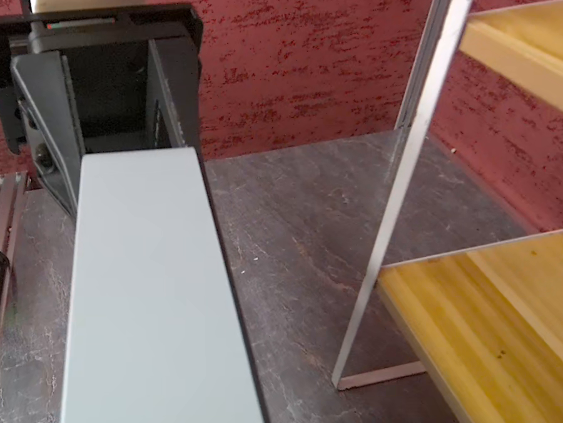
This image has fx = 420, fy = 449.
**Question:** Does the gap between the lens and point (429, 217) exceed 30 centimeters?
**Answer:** Yes

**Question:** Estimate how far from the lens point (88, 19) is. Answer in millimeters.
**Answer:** 185 millimeters

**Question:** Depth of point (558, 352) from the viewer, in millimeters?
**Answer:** 319 millimeters

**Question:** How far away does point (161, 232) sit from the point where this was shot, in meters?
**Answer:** 0.111 meters

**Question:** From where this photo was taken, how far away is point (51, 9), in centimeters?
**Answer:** 19.1 centimeters

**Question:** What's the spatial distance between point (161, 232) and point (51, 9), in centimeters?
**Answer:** 14.5 centimeters

